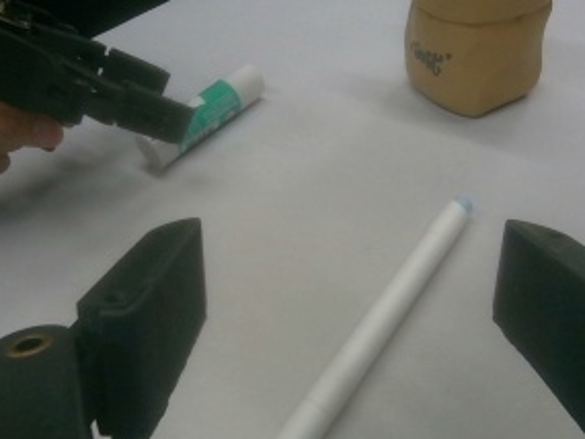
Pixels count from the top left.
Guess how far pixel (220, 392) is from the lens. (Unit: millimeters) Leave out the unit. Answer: 176
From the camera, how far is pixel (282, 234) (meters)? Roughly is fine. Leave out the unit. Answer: 0.23
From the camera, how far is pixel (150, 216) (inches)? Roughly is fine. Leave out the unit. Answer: 10
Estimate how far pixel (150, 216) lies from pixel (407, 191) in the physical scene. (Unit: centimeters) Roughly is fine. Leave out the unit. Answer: 15
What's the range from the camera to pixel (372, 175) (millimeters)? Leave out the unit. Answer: 248
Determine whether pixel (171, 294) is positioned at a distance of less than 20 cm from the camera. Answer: yes
